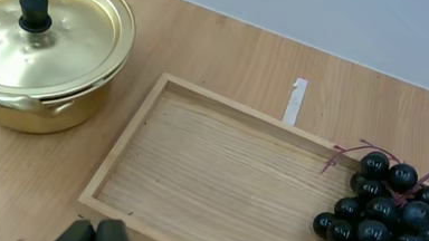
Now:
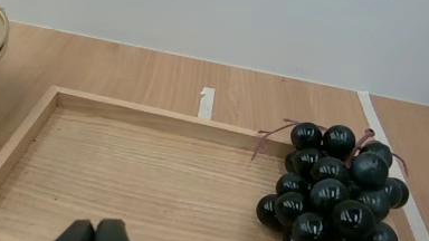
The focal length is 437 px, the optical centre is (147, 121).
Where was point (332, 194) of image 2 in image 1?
[375, 234]
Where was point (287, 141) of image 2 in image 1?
[359, 158]
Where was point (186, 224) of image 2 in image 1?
[254, 220]
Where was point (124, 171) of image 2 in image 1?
[213, 163]
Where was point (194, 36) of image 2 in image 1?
[300, 22]
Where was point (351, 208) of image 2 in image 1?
out of view
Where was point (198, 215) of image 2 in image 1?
[265, 214]
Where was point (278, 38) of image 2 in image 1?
[383, 38]
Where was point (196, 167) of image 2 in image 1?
[272, 168]
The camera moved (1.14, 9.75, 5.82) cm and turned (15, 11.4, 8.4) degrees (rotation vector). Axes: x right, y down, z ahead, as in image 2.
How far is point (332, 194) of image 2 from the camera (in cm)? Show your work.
In image 1: (375, 234)
Lens distortion: small
With the camera's turn undone = (375, 234) rotated by (-15, -11.4, -8.4) degrees = (311, 321)
Disparity in y = 321 - 194 = 127 px
Pixels from centre = 321 - 121 = 200 px
Depth = (focal length · move down - pixels from centre · move ahead) / disparity = (437 · 9.75 - 200 · 5.82) / 127 = (4260.75 - 1164) / 127 = 3096.75 / 127 = 24.4 cm
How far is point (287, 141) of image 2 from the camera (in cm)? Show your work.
In image 1: (359, 158)
Lens distortion: small
With the camera's turn undone = (359, 158) rotated by (-15, -11.4, -8.4) degrees = (278, 246)
Disparity in y = 246 - 141 = 105 px
Pixels from centre = 246 - 121 = 125 px
Depth = (focal length · move down - pixels from centre · move ahead) / disparity = (437 · 9.75 - 125 · 5.82) / 105 = (4260.75 - 727.5) / 105 = 3533.25 / 105 = 33.6 cm
